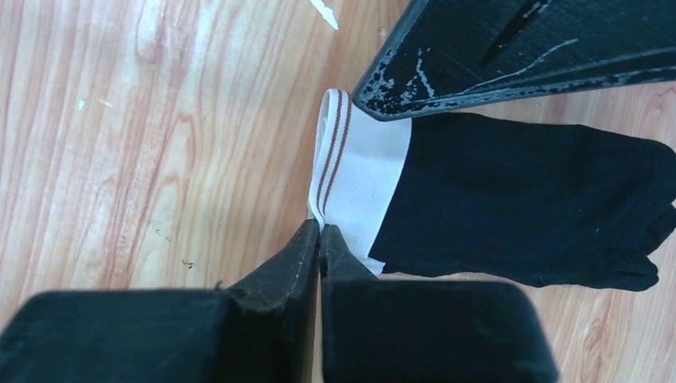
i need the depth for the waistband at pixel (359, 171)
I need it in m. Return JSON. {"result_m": 0.150}
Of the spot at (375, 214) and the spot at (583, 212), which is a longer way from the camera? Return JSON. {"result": "spot at (583, 212)"}
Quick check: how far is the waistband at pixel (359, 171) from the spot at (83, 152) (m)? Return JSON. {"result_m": 0.106}
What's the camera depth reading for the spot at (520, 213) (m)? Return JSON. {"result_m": 0.188}
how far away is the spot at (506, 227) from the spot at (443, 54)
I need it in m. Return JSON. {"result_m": 0.134}
